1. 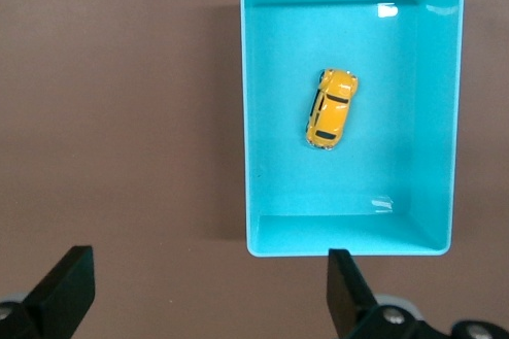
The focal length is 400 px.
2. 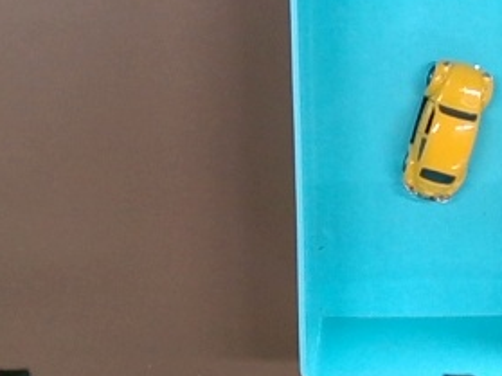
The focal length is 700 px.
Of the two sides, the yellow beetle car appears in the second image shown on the right.
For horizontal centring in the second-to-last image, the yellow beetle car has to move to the left.
